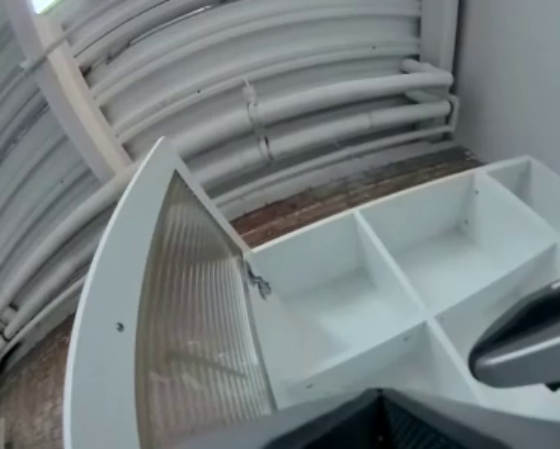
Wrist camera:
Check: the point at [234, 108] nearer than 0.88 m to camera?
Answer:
No.
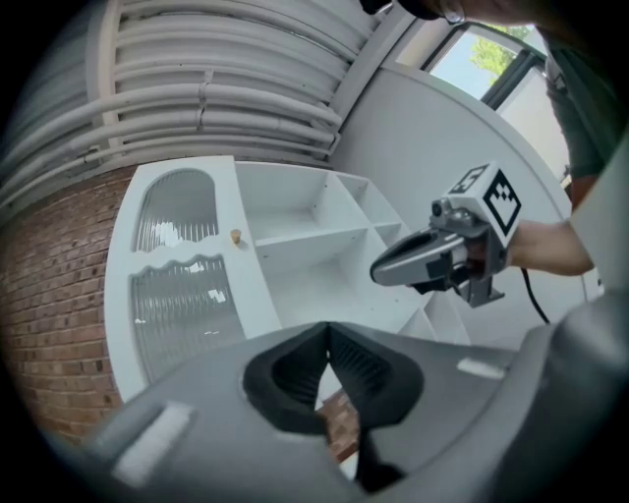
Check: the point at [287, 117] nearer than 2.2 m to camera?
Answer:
Yes.
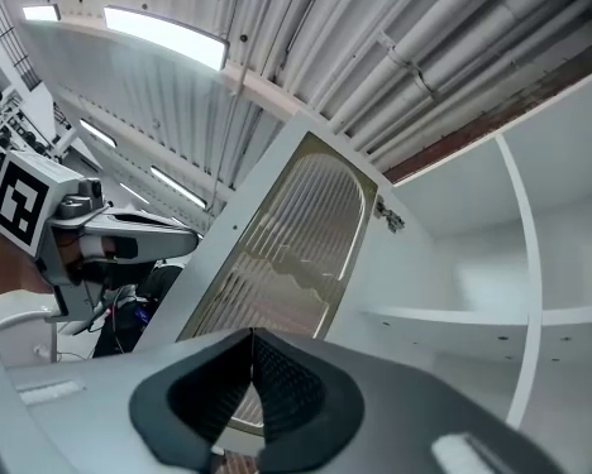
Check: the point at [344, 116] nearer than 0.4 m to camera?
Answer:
No.
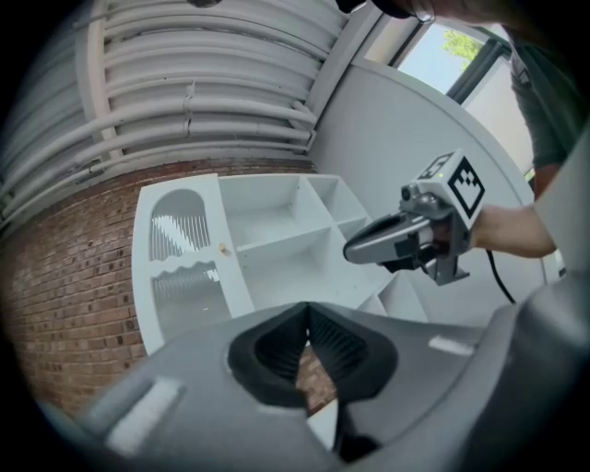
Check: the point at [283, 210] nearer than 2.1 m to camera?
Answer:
Yes.
